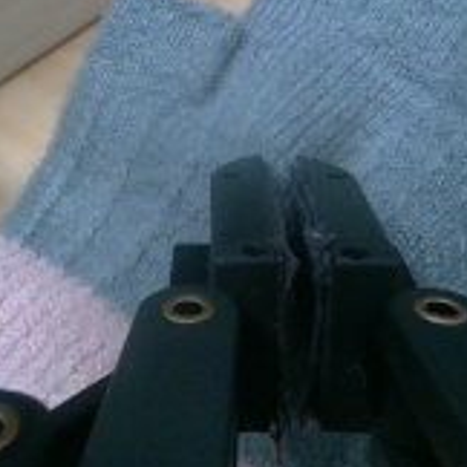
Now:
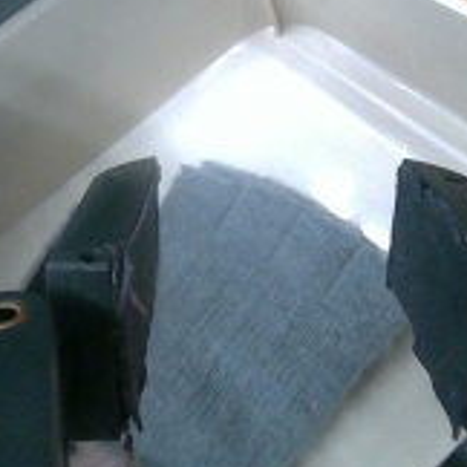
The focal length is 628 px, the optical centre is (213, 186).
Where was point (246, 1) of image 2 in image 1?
out of view
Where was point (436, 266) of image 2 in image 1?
on the gripper
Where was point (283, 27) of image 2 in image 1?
out of view
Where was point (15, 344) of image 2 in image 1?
on the gripper
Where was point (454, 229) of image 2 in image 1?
on the gripper
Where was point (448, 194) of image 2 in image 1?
on the gripper
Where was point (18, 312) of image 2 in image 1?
on the gripper
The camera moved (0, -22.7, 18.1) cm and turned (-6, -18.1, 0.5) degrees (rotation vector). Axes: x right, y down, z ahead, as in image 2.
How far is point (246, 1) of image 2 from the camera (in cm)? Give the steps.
Match in image 1: out of view, so can't triangulate
Depth by eye ≈ 26.4 cm
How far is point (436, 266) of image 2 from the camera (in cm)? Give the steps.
Match in image 1: it moves with the camera, so can't triangulate
Depth by eye ≈ 8.8 cm
